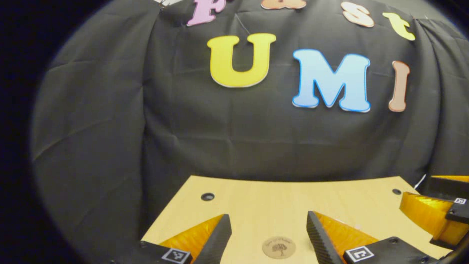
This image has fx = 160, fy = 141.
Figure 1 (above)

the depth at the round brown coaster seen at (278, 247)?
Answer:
About 32.5 cm
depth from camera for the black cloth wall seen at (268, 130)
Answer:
About 68.6 cm
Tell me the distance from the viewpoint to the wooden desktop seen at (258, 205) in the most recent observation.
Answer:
About 53.3 cm
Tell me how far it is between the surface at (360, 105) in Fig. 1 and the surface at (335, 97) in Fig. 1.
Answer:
About 13.8 cm
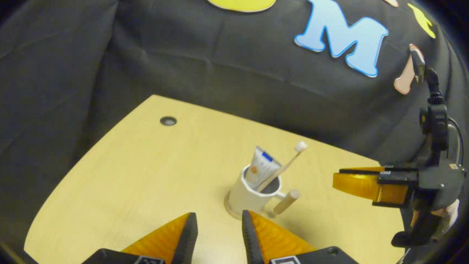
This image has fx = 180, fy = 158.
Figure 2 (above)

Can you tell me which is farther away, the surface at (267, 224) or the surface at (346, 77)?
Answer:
The surface at (346, 77)
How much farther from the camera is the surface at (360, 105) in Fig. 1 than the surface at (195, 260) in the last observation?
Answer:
30.9 cm
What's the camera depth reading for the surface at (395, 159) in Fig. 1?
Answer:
About 47.5 cm
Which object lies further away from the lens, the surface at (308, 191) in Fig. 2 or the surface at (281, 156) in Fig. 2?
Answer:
The surface at (281, 156) in Fig. 2
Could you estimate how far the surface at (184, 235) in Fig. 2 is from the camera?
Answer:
About 8.6 cm
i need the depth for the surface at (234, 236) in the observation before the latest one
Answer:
About 39.0 cm
